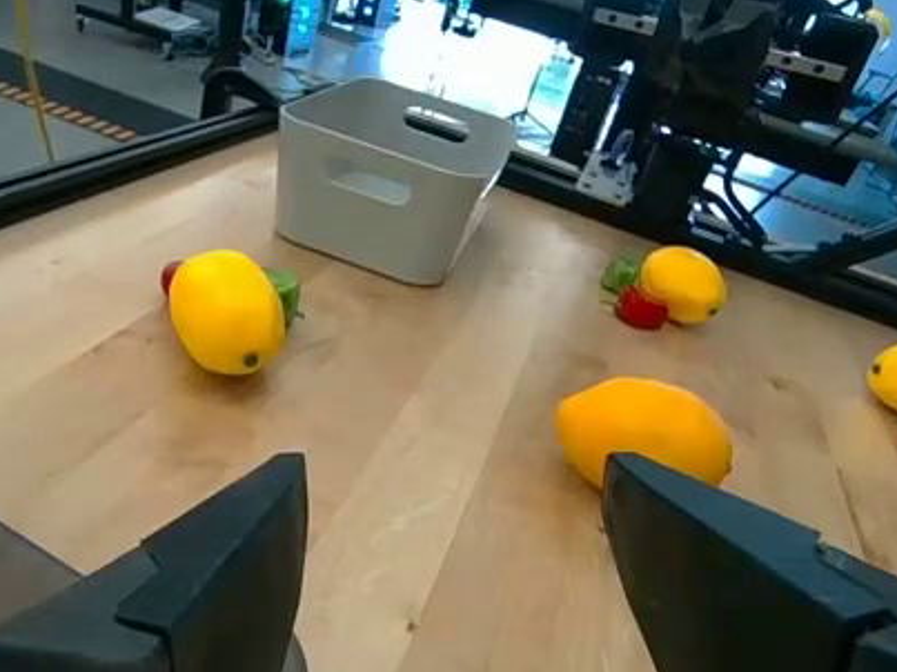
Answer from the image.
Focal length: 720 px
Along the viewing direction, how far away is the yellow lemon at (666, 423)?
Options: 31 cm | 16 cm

31 cm

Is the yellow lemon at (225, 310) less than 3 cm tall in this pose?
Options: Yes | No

No

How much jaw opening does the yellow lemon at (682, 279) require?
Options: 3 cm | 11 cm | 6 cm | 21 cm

6 cm

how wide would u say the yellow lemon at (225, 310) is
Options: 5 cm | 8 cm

5 cm

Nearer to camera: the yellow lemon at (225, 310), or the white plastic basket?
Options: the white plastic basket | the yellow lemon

the yellow lemon

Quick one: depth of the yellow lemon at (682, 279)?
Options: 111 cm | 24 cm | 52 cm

52 cm

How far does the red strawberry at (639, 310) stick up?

2 cm

